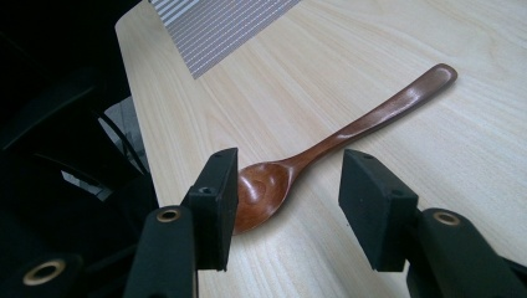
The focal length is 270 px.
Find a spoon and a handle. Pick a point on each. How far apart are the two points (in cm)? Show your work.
Spoon: at (266, 179), depth ≈ 17.0 cm
Handle: at (440, 77), depth ≈ 16.2 cm
Offset in the image plane ≈ 12.2 cm
Depth offset = 17.0 - 16.2 = 0.8 cm
Total distance = √(offset in the image plane² + depth offset²) = √(12.2² + 0.8²) = 12.2 cm
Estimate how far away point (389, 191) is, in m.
0.072
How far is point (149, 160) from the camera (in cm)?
24.7
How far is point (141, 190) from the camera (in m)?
0.389
